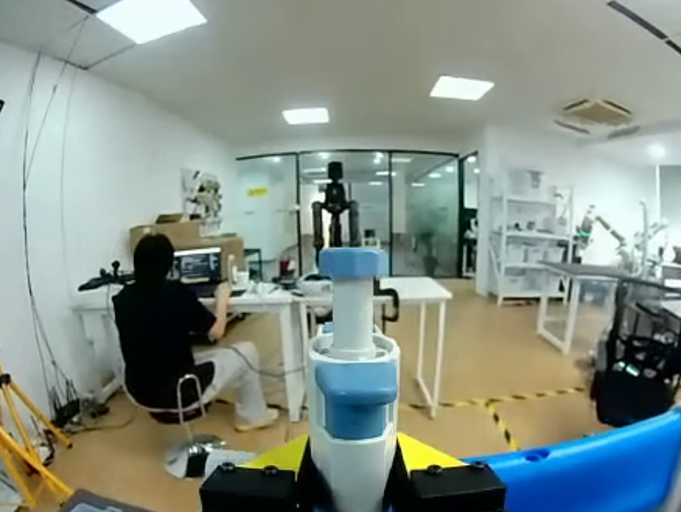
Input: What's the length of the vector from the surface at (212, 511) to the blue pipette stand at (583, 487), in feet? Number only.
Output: 0.6
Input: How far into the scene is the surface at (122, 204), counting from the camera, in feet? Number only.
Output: 8.4
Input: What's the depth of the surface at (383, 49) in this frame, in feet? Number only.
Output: 8.2
